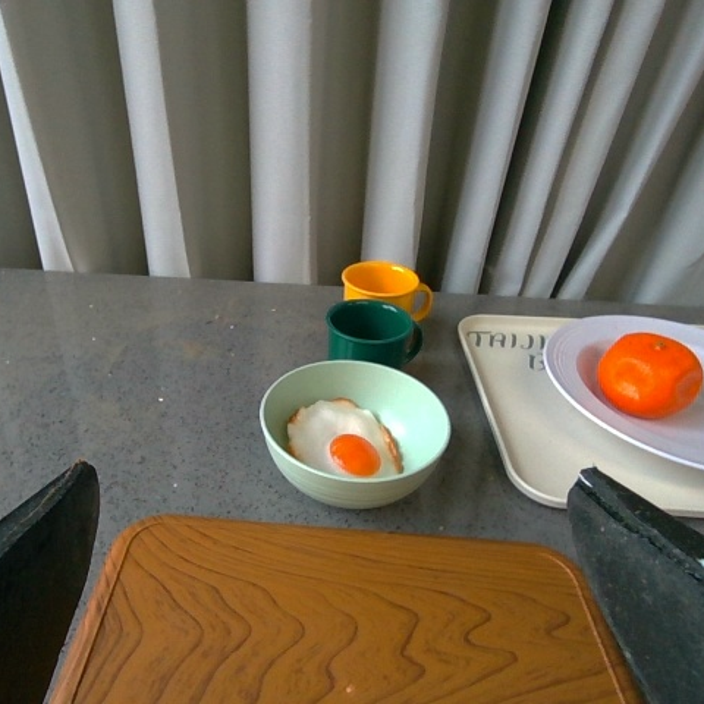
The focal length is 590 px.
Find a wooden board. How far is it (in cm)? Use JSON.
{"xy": [210, 609], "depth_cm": 32.4}
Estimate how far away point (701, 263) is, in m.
0.635
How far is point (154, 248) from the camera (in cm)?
70.6
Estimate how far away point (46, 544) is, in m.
0.080
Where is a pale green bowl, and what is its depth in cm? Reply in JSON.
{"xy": [412, 411], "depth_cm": 43.7}
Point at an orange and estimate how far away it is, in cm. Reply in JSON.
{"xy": [650, 374], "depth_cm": 45.6}
